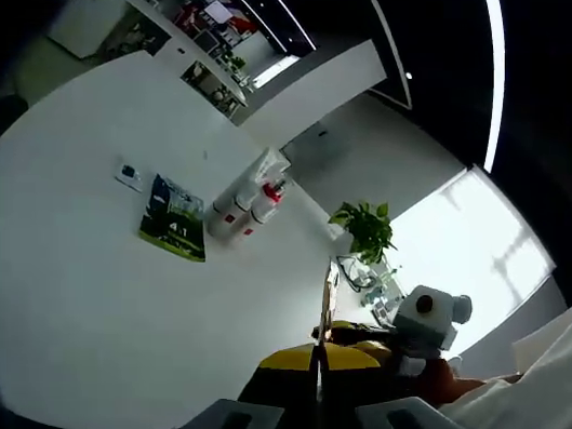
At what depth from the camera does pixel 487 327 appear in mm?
1433

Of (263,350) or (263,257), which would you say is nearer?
(263,350)

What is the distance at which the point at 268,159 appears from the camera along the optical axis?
1.231ft

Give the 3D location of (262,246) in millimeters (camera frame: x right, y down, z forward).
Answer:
(-57, 76, 536)

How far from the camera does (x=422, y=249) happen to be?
219.0 centimetres

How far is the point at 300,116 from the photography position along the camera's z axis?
271.1 centimetres

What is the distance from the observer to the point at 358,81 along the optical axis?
2.498m

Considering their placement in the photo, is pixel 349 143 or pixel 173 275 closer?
pixel 173 275

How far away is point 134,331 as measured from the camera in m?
0.173

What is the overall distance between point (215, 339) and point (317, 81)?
9.212ft

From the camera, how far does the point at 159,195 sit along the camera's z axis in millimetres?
336

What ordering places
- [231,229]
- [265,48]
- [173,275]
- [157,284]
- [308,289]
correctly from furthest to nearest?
[265,48] > [308,289] > [231,229] > [173,275] > [157,284]

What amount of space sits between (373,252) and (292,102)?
213.2 centimetres

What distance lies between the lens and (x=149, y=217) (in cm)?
29.1

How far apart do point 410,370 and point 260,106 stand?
2774mm

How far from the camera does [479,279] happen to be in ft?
5.552

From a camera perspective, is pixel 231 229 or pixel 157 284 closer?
pixel 157 284

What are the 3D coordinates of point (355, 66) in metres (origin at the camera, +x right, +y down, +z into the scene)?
(0.778, -1.878, 2.323)

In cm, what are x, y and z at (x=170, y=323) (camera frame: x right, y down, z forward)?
(-13.8, 11.9, 21.8)

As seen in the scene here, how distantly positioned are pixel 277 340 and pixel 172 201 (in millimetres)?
295

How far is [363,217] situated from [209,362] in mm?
1069

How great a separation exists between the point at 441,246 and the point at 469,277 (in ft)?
1.580

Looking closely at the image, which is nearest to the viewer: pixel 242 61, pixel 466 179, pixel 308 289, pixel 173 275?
pixel 173 275
